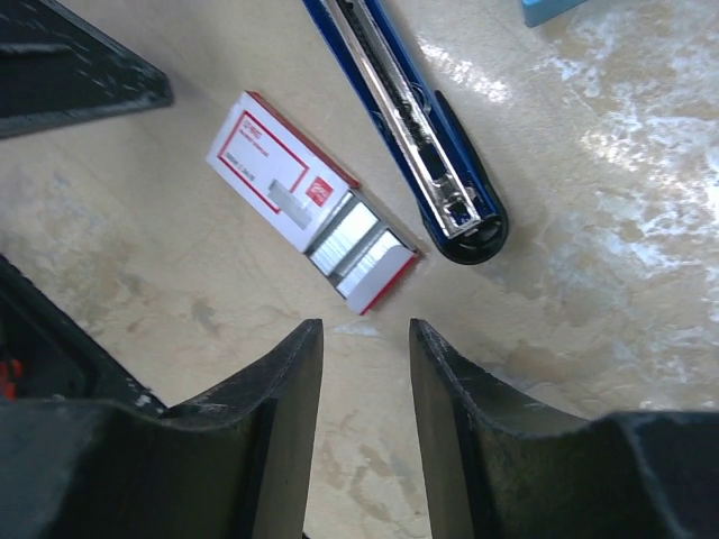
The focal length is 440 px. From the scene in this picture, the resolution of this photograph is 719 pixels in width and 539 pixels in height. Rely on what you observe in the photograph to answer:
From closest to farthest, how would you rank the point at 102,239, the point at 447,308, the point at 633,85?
the point at 633,85 < the point at 447,308 < the point at 102,239

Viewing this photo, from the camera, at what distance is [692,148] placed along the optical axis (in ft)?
0.478

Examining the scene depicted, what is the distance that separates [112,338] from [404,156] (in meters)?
0.227

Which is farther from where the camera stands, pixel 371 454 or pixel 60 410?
pixel 371 454

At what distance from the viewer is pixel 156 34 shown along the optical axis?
0.229m

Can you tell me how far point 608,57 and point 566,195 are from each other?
0.048 meters

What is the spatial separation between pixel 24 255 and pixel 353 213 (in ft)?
0.852

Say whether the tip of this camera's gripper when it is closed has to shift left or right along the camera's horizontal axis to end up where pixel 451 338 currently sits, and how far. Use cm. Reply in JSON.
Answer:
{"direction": "right", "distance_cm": 3.7}

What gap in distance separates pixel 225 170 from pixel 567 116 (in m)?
0.149

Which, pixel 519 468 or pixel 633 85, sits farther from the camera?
pixel 633 85

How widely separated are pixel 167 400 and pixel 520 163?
23.6 centimetres

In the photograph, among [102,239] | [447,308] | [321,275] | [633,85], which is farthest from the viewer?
[102,239]

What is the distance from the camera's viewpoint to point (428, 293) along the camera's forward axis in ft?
0.623

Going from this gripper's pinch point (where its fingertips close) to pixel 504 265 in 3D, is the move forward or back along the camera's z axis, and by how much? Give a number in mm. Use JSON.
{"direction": "forward", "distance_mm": 26}

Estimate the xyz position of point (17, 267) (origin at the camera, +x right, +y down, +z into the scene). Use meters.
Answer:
(-0.248, -0.006, 0.308)

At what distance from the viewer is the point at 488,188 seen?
0.151 m

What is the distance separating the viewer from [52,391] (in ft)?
0.972

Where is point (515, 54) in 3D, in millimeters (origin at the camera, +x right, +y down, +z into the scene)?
(55, -83, 163)

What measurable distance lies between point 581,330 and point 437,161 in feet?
0.278

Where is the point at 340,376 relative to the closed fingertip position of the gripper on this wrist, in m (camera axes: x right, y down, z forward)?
(-0.012, 0.031, 0.065)

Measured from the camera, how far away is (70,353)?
0.285 m

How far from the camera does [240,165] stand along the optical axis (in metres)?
0.205

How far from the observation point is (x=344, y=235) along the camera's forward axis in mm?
192

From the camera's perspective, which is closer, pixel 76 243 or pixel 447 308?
pixel 447 308

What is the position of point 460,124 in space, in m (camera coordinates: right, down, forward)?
(0.035, -0.058, 0.166)

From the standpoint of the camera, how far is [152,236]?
0.251 metres

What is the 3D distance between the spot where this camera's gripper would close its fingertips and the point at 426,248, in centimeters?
5.5
